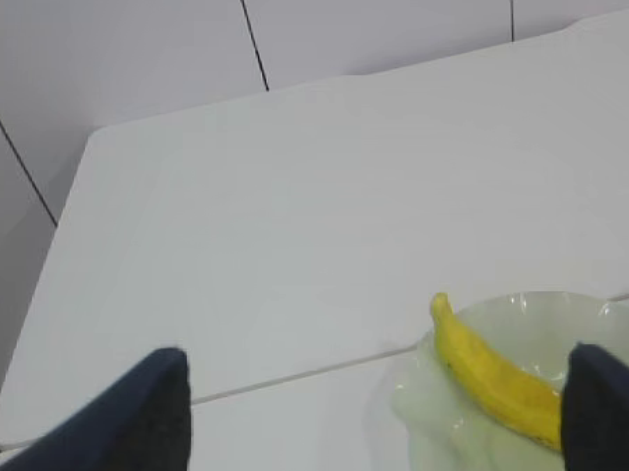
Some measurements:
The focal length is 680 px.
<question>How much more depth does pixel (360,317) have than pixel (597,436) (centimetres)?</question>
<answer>55 centimeters</answer>
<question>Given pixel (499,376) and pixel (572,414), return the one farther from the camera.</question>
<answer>pixel (499,376)</answer>
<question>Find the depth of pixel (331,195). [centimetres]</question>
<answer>83 centimeters</answer>
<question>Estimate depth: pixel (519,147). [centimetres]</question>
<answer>83 centimeters</answer>
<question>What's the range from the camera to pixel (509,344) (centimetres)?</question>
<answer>55 centimeters</answer>
